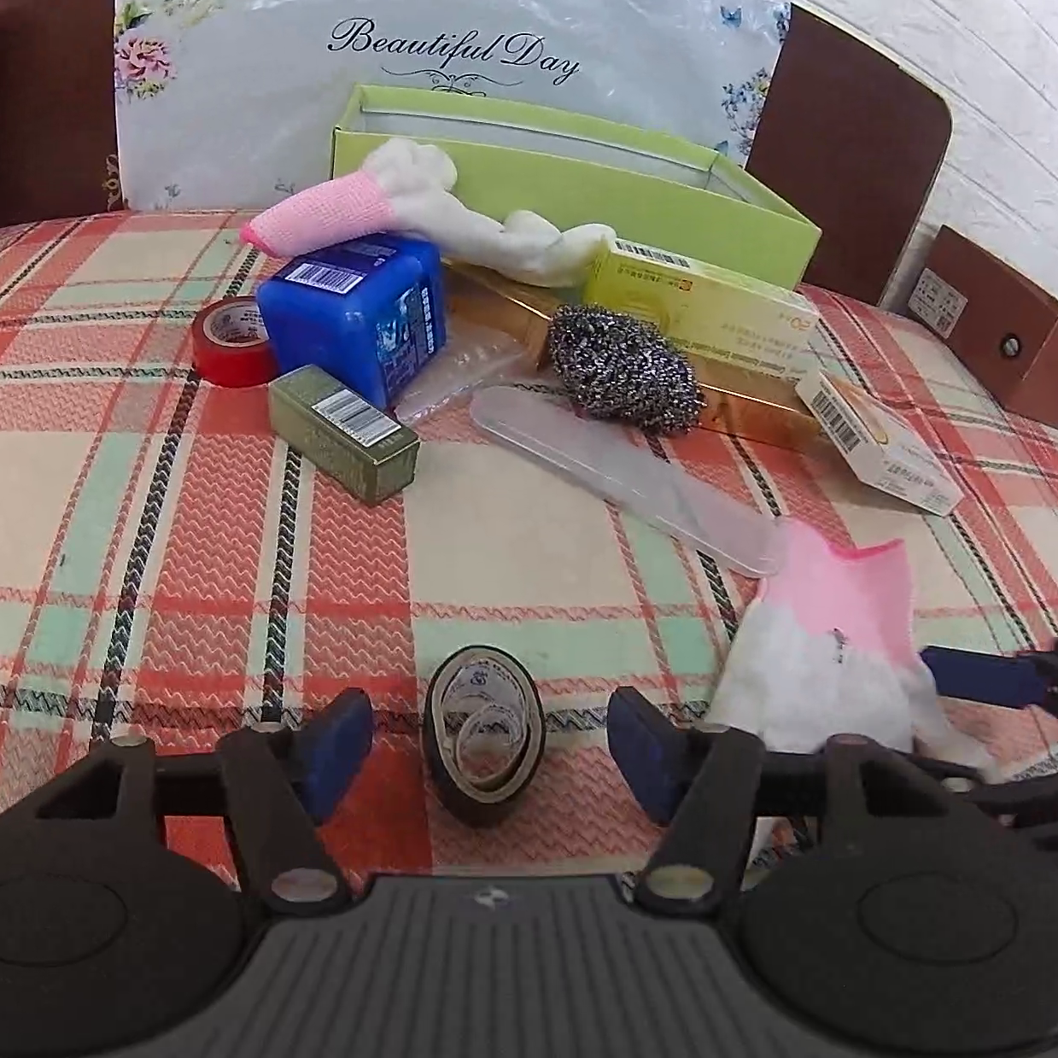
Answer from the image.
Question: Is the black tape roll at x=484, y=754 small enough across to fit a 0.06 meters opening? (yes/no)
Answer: yes

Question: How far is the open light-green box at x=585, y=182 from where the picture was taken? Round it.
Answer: 11 inches, roughly.

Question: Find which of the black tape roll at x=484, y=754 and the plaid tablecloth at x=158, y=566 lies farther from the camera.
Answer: That's the plaid tablecloth.

